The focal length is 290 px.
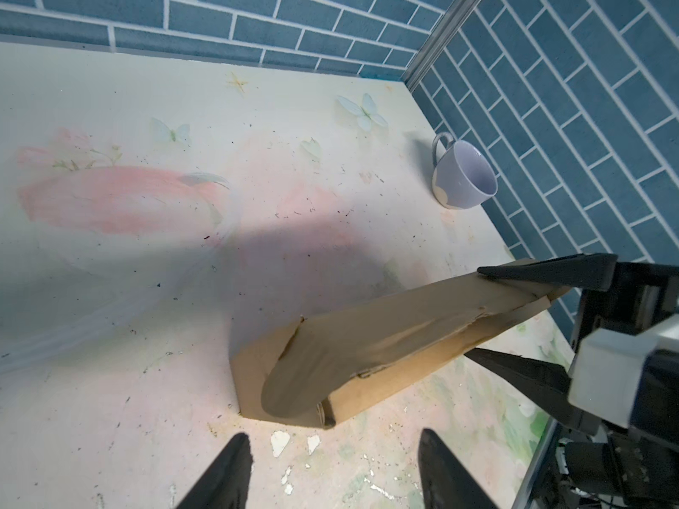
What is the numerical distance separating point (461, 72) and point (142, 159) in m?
0.71

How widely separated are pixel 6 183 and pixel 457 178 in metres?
0.58

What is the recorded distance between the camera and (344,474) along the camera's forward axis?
276mm

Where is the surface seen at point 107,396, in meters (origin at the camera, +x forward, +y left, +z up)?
(0.215, 0.186, -0.106)

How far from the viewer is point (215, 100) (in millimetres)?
408

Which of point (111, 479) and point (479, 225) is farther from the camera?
point (479, 225)

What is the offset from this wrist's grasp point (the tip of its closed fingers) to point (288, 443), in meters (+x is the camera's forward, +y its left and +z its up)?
(0.174, 0.046, -0.113)

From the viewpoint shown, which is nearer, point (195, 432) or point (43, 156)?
point (195, 432)

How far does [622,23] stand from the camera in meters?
0.52

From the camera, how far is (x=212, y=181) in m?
0.35

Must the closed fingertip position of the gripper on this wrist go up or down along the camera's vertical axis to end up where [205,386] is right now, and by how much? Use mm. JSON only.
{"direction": "down", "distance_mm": 55}

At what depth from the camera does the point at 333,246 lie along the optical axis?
0.40 m

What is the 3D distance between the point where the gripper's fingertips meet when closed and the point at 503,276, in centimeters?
19.0

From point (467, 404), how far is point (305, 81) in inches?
22.22

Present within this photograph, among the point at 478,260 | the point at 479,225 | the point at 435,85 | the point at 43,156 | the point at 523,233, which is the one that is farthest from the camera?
the point at 435,85

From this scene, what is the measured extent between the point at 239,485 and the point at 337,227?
0.36 metres

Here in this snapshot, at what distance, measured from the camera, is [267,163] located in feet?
1.33

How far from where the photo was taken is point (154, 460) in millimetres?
211

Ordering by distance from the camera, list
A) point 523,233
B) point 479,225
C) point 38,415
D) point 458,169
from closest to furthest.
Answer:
point 38,415 < point 458,169 < point 479,225 < point 523,233

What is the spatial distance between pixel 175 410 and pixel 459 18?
86.1 cm

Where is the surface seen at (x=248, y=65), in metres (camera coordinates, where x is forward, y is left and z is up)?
(0.502, 0.154, 0.295)

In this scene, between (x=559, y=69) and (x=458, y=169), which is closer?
(x=458, y=169)

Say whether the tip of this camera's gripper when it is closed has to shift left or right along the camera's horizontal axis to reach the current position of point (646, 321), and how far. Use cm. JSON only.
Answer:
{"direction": "right", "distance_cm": 18.8}

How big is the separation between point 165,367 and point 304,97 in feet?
1.48

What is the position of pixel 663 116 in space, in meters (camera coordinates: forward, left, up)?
(0.510, -0.537, 0.213)

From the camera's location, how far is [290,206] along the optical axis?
1.289 feet

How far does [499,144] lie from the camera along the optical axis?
2.273 ft
